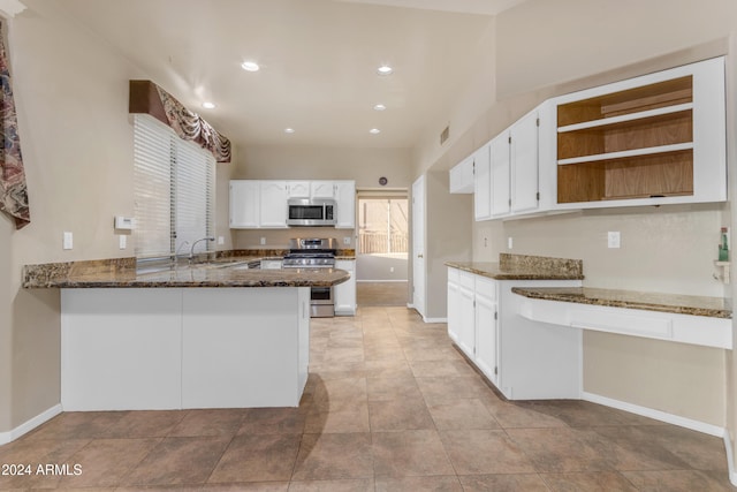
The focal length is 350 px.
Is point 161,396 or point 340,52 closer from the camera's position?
point 161,396

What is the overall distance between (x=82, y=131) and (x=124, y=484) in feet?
7.35

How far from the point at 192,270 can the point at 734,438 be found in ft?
11.6

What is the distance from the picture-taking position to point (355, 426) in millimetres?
2141

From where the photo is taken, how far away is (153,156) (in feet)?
11.0

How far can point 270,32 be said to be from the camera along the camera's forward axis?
8.41 feet

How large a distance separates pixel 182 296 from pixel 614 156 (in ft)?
9.45

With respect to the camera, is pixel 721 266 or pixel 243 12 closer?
pixel 721 266

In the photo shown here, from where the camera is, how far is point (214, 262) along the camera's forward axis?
4.36 m

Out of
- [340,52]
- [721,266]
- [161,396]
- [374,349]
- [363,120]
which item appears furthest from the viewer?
[363,120]

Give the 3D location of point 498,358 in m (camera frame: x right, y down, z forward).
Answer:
(0.94, 0.82, 2.53)

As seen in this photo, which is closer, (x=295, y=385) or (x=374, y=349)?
(x=295, y=385)

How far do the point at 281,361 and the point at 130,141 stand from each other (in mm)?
2305

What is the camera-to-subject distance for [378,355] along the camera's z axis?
11.4 feet

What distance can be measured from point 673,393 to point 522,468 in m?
1.21

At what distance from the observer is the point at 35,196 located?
2064mm

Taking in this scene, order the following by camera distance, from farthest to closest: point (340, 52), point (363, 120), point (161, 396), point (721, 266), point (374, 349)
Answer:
point (363, 120), point (374, 349), point (340, 52), point (161, 396), point (721, 266)

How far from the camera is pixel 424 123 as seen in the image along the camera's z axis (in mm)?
4543

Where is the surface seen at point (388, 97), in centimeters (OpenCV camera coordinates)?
(21, -158, 369)

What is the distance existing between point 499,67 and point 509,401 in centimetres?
232

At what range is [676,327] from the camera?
1.77 meters

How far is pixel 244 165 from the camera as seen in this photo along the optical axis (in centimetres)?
568

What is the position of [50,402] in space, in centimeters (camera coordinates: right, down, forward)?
(-203, 100, 221)
